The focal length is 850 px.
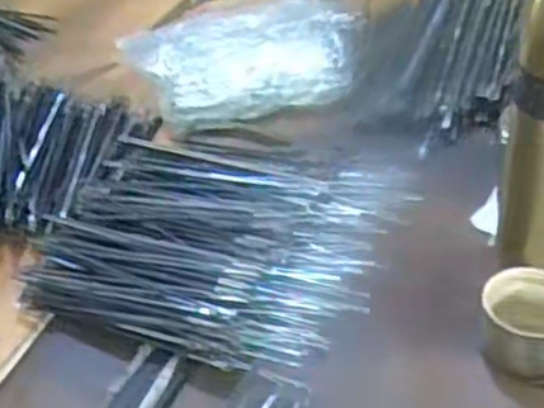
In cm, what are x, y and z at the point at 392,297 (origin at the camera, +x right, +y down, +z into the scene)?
(8.7, 6.7, 61.6)

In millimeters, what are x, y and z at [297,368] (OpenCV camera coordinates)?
(17, 109, 561)

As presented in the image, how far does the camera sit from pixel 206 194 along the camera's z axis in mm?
697

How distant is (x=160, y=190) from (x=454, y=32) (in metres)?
0.322

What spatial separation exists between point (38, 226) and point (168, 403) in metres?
0.213

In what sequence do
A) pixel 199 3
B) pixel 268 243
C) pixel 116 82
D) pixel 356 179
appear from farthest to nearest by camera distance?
pixel 199 3, pixel 116 82, pixel 356 179, pixel 268 243

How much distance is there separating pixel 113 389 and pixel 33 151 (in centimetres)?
27.5

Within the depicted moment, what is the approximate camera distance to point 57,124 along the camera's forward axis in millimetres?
800

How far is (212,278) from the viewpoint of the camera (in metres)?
0.603

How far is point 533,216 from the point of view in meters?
0.549

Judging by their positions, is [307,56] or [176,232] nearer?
[176,232]

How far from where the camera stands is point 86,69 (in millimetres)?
967

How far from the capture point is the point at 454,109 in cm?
76.2

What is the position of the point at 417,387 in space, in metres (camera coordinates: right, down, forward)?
(0.094, 0.119, 0.551)

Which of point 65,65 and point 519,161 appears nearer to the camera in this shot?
point 519,161

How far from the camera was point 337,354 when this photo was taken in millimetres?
574

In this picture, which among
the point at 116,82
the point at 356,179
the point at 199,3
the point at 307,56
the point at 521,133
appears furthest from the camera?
the point at 199,3

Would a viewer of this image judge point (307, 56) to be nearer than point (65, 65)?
Yes

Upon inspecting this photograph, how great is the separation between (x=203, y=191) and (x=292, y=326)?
165 millimetres

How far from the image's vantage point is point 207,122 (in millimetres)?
816

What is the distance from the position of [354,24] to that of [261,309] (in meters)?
0.441

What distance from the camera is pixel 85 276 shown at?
2.055ft

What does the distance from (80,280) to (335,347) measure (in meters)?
0.194
